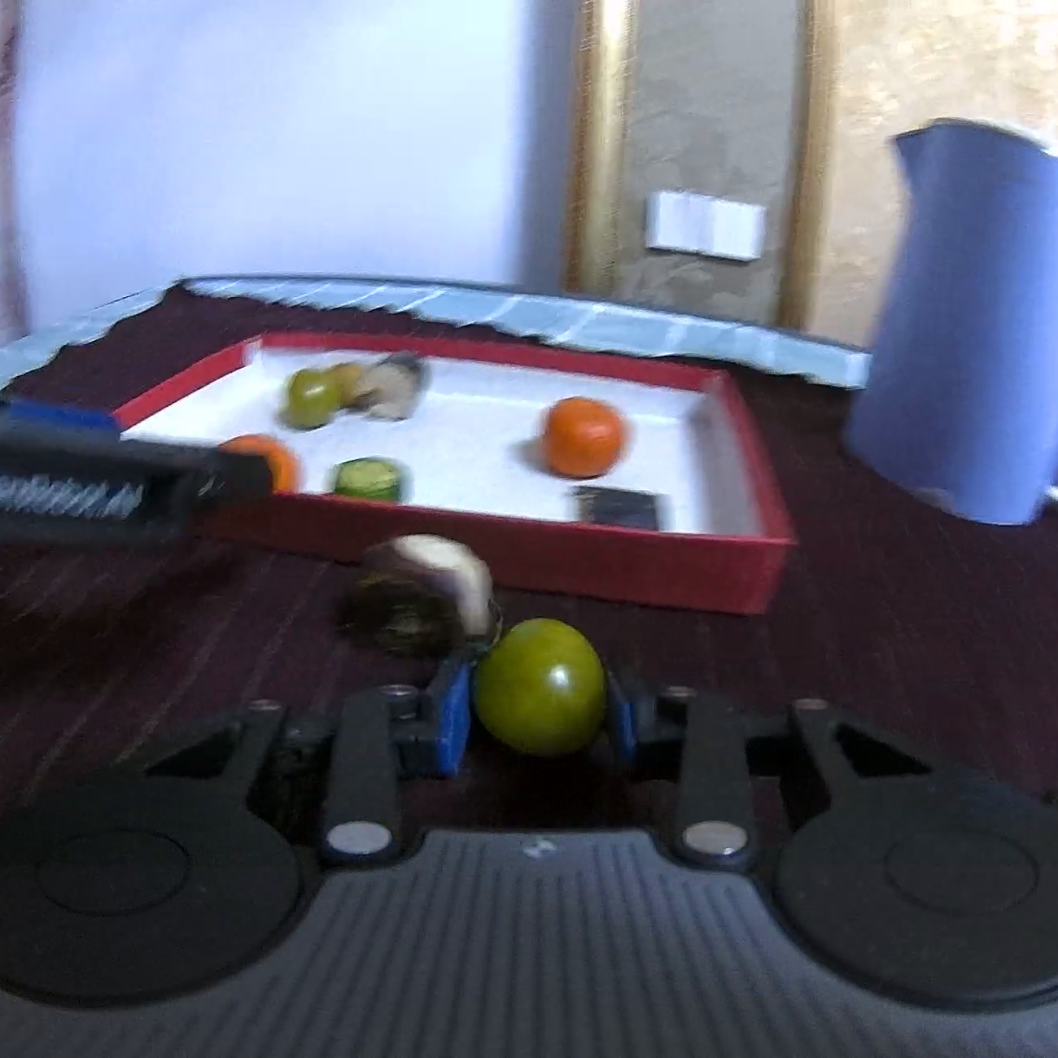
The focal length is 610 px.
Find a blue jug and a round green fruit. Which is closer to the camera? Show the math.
Blue jug: at (997, 326), depth ≈ 24.4 cm
Round green fruit: at (539, 688), depth ≈ 12.1 cm
Depths: 12.1 < 24.4
Closer to the camera: round green fruit
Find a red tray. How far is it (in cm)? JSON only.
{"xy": [663, 570], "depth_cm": 20.0}
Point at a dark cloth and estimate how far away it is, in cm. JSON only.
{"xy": [924, 652], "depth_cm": 18.9}
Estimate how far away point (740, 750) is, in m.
0.076
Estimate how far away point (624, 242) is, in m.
0.855
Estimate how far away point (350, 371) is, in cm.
33.5
